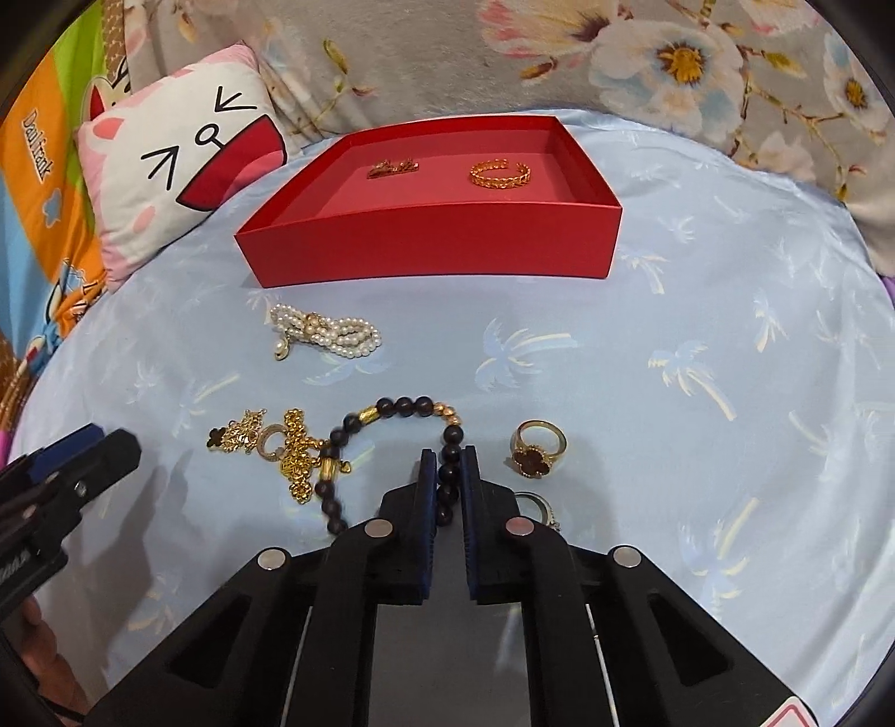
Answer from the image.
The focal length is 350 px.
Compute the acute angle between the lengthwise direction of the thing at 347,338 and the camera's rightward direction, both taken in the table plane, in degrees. 8
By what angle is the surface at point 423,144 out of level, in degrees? 87
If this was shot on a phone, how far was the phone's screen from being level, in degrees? 40
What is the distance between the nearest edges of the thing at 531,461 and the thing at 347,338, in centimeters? 8.2
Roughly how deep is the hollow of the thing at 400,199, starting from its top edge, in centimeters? 4.5
